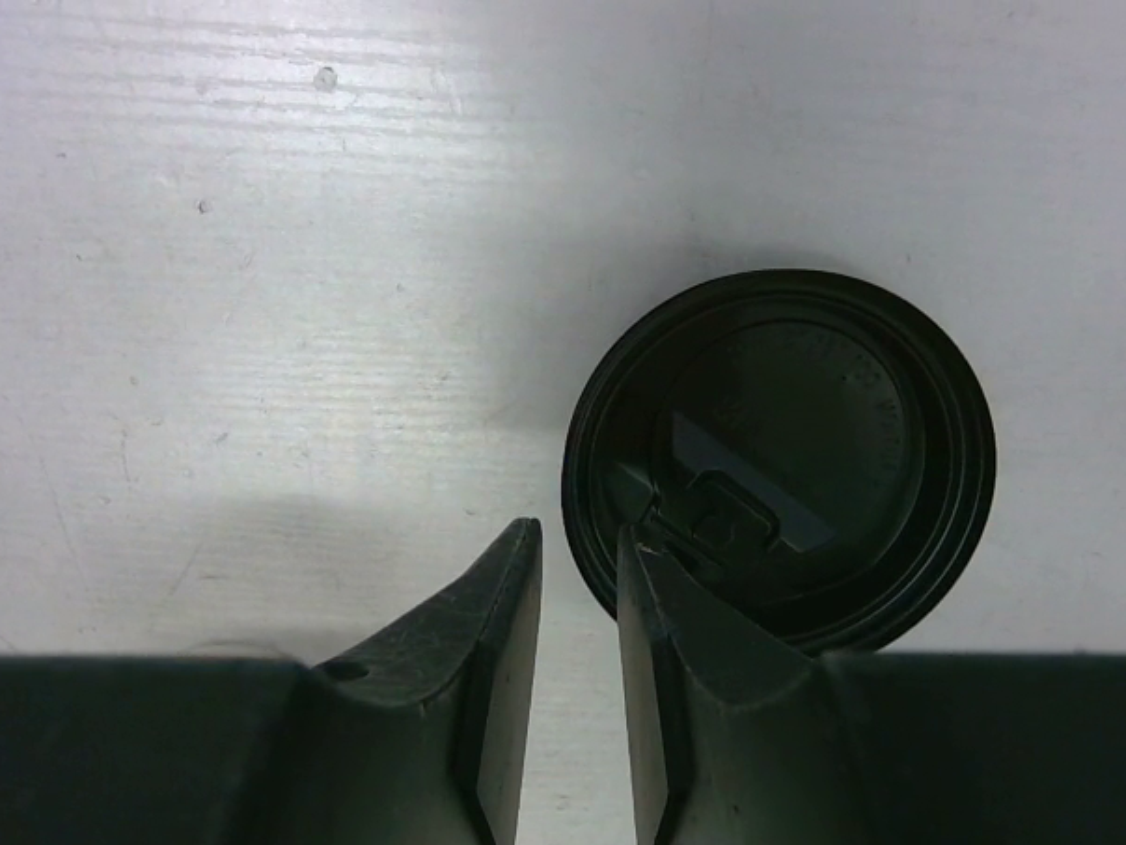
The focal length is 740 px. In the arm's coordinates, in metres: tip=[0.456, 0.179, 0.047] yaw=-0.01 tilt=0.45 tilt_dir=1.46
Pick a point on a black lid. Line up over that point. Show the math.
Black lid: pixel (787, 420)
Going straight down, the gripper lands at: (574, 505)
Gap right in the picture ≈ 0.047 m
Gap up in the picture ≈ 0.016 m
Picture right, in the arm's axes = (cos(yaw), sin(yaw)) = (cos(-0.01), sin(-0.01)) = (1.000, -0.010)
Picture up, in the arm's axes = (-sin(yaw), cos(yaw)) = (0.010, 1.000)
Move = gap right * picture right + gap up * picture up = 0.047 * (1.000, -0.010) + 0.016 * (0.010, 1.000) = (0.047, 0.016) m
Target = tip + move = (0.456, 0.179) + (0.047, 0.016) = (0.503, 0.195) m
Length of the move = sqrt(0.047^2 + 0.016^2) = 0.050 m
Lined up already (within 0.02 m)? 0.050 >= 0.02, so no
